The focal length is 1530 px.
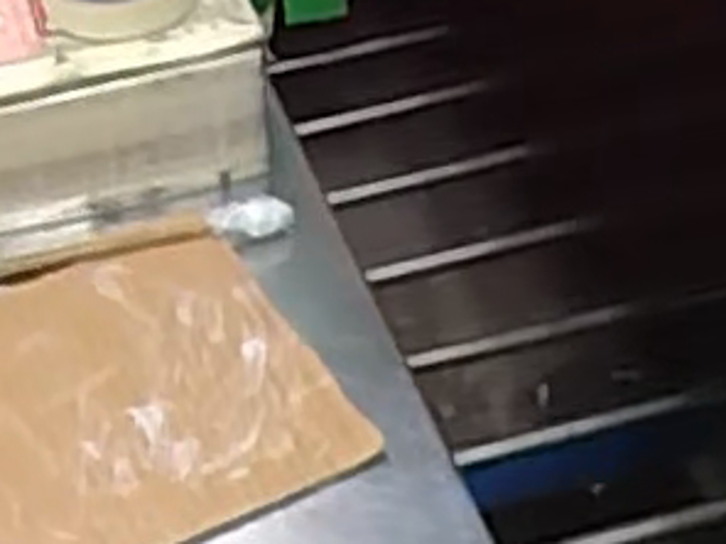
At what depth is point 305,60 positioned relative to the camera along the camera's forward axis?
101.1 centimetres

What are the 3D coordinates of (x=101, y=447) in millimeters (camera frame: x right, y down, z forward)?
(-119, 80, 697)

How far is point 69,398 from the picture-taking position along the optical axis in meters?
0.724

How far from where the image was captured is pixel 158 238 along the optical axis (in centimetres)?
79.7

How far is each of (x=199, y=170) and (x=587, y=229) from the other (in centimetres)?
23.1

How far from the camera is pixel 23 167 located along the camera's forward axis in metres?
0.786

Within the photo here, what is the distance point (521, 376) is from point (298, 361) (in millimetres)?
242

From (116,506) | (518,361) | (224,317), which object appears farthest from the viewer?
(518,361)

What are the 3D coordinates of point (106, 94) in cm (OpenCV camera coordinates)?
(-13.1, -9.1, 77.5)

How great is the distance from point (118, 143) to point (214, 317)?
11.0 cm

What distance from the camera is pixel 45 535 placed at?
65.9 centimetres

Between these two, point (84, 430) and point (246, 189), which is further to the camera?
point (246, 189)

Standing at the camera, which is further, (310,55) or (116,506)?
(310,55)

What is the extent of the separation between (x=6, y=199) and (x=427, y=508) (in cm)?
28.2

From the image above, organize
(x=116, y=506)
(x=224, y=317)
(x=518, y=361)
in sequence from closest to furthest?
(x=116, y=506) < (x=224, y=317) < (x=518, y=361)

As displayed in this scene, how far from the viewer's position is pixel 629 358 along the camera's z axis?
3.106 ft

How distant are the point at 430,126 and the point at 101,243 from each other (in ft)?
0.844

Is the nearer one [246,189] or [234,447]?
[234,447]

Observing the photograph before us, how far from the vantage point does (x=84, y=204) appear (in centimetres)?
81.7

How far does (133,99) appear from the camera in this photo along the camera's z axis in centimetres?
77.9

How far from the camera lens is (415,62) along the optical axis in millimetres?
1009

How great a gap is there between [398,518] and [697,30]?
0.483 meters

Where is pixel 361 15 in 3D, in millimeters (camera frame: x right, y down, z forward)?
(-1, -172, 1030)
